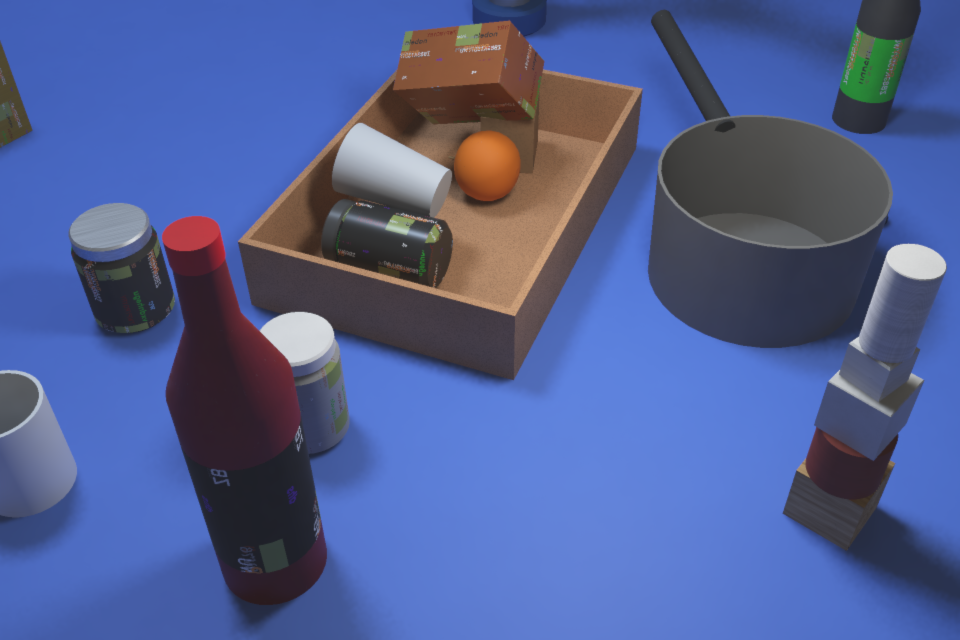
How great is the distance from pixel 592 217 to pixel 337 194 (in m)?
0.259

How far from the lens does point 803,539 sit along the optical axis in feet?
2.462

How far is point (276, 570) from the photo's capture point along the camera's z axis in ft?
2.260

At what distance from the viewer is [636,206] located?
105.0 cm

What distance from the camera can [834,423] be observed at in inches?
27.05

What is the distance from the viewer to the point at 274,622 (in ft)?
2.312

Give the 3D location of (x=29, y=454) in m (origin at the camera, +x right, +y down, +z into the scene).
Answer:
(-0.326, 0.097, 0.738)

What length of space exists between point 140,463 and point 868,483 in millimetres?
548

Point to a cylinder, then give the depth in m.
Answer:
(902,302), 0.606 m

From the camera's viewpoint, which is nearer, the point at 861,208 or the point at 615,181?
the point at 861,208

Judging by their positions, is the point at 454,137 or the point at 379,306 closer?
the point at 379,306

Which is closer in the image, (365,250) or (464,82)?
(365,250)

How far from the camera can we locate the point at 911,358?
648 mm

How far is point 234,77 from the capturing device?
4.098ft

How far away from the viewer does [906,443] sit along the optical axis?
0.816 meters

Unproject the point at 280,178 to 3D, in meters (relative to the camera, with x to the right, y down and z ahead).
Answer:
(-0.214, -0.152, 1.092)

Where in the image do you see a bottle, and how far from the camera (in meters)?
(240, 429), 0.590 meters

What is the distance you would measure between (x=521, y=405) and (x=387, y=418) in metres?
0.112

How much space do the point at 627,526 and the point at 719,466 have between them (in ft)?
0.316
